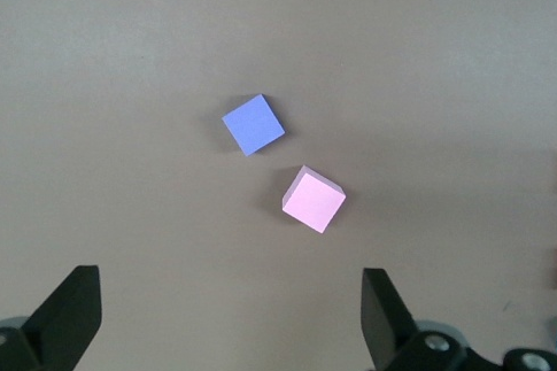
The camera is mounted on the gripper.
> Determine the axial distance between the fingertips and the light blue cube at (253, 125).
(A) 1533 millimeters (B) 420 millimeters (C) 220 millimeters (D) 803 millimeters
B
